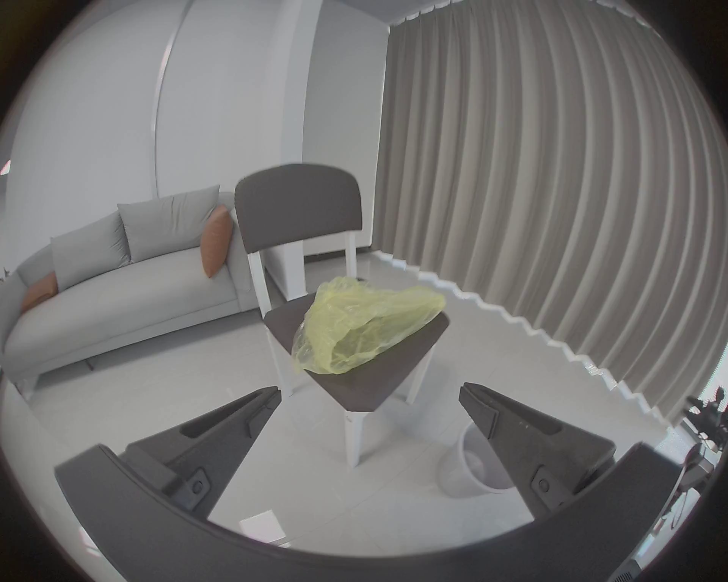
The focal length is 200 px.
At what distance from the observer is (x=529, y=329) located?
117.0cm

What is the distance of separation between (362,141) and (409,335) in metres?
2.16

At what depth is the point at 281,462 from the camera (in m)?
0.48

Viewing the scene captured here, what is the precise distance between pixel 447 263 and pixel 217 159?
2068mm

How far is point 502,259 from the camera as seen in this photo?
1.25m

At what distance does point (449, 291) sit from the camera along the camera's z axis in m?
1.72

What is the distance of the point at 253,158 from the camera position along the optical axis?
1.10 m

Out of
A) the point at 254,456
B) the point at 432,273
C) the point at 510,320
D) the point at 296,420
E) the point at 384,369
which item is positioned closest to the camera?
the point at 384,369

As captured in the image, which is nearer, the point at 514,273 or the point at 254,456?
the point at 254,456

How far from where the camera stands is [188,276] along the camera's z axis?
0.75m

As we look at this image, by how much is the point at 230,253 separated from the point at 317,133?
1450mm

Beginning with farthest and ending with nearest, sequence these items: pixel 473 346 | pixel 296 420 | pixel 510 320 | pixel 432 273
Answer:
1. pixel 432 273
2. pixel 510 320
3. pixel 473 346
4. pixel 296 420

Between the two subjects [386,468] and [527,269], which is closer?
[386,468]

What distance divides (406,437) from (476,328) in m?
0.95

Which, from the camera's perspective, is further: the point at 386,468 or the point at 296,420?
the point at 296,420

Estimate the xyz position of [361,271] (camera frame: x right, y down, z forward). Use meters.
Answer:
(-0.033, -0.196, 2.001)

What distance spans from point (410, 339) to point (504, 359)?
0.95m

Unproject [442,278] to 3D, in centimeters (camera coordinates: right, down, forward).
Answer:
(70.3, -11.5, 170.4)

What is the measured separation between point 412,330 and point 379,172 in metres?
2.12

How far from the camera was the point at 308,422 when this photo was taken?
0.64 m

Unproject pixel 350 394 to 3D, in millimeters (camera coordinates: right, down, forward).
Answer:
(-26, 183, 322)

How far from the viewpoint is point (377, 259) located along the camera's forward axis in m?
2.40

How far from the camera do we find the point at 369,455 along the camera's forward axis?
54.5cm
